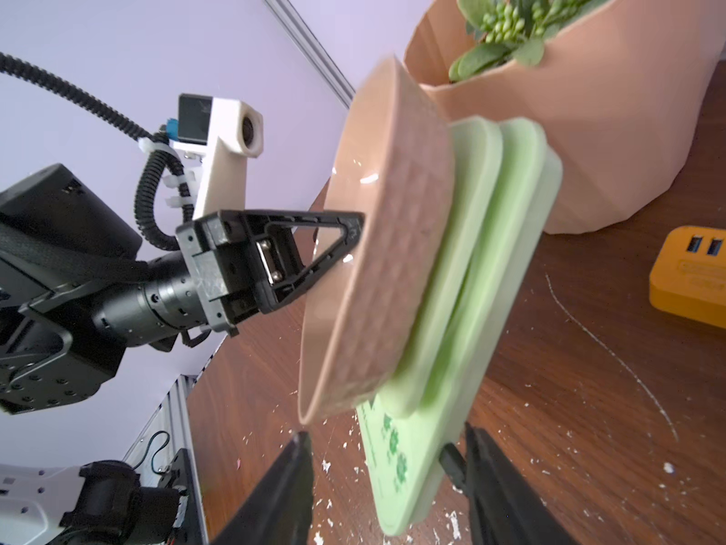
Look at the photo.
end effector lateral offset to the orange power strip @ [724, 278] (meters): right: 0.21
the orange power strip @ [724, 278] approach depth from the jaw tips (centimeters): 10
